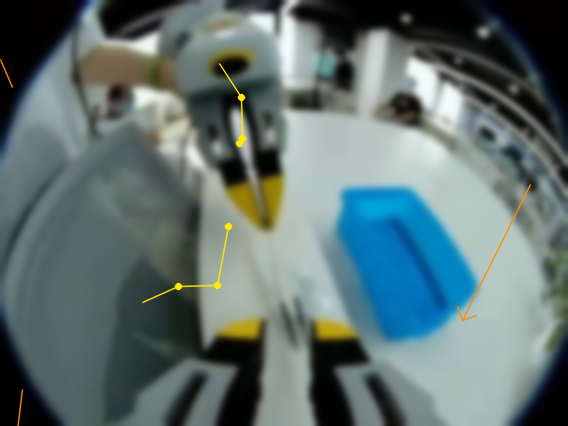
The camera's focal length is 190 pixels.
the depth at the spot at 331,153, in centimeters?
39 centimeters
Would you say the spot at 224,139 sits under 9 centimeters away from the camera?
Nope
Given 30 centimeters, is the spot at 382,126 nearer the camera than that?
Nope
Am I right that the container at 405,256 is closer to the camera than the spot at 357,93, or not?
Yep
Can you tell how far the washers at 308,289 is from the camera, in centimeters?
18 centimeters
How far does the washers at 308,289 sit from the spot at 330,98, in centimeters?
237 centimeters
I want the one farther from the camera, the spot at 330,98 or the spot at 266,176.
The spot at 330,98
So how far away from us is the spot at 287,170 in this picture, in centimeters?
32 centimeters
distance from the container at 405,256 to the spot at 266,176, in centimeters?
20 centimeters
